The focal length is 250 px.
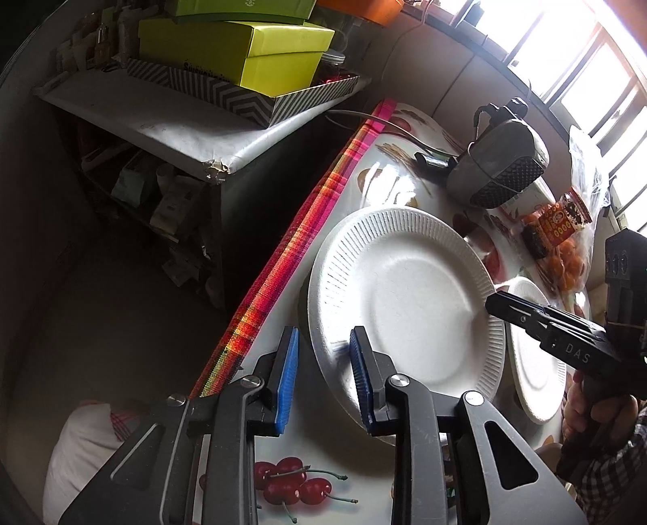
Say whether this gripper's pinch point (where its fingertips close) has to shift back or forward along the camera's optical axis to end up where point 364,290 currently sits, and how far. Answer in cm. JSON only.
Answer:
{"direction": "forward", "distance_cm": 2.3}

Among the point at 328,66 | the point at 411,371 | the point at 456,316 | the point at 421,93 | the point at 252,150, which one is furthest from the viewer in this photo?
the point at 421,93

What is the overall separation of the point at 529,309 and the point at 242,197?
0.325 metres

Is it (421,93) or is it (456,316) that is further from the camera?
(421,93)

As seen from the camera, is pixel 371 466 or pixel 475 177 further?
pixel 475 177

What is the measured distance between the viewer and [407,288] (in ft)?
0.550

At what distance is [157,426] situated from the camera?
0.169ft

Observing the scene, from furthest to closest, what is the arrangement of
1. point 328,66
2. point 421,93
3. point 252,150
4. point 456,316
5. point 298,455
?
point 421,93
point 328,66
point 252,150
point 456,316
point 298,455

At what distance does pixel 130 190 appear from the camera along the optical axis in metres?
0.377

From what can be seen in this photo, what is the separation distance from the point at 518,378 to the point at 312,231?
219 mm

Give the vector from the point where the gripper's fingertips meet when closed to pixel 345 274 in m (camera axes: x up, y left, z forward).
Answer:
(0.033, -0.014, 0.017)

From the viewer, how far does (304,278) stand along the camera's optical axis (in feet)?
0.496

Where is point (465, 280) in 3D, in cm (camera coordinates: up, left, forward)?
(-0.8, -12.2, 18.6)

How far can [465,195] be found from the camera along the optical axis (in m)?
0.237

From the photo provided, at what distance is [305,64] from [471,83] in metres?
0.398

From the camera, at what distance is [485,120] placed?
0.403 m

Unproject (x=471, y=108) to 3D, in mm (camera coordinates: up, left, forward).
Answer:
(370, -342, 400)

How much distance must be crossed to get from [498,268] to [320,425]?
25.6 centimetres

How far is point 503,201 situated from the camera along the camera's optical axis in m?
0.253

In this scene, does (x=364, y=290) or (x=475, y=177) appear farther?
(x=475, y=177)

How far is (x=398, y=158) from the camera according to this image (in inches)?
9.94

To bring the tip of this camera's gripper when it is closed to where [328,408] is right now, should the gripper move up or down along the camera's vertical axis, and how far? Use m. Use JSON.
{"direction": "down", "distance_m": 0.040}

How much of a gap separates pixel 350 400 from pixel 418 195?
205mm

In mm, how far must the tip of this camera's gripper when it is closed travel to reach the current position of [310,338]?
8

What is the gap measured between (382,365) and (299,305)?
0.066 m

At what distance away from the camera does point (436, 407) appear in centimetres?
6.7

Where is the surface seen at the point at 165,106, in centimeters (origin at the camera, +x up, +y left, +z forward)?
(18.9, 18.0, 19.5)
